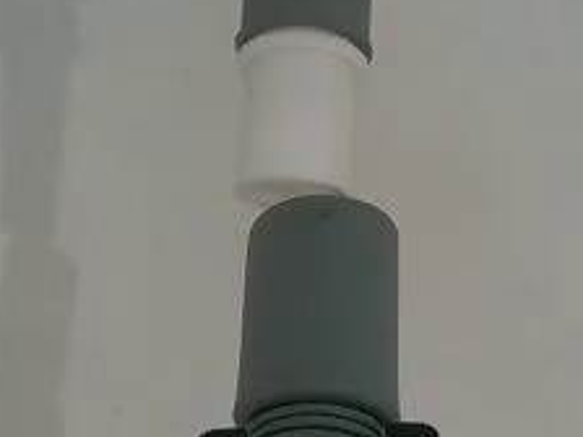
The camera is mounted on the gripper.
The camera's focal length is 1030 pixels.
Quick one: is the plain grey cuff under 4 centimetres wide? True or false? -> true
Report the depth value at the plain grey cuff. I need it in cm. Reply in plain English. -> Approximately 16.4 centimetres.
